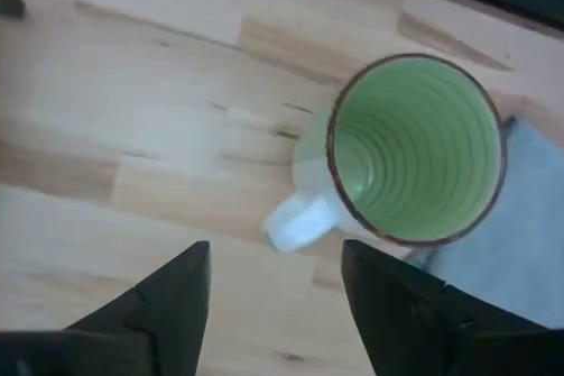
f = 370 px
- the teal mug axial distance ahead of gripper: 0.120 meters
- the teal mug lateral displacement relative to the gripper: right 0.086 meters
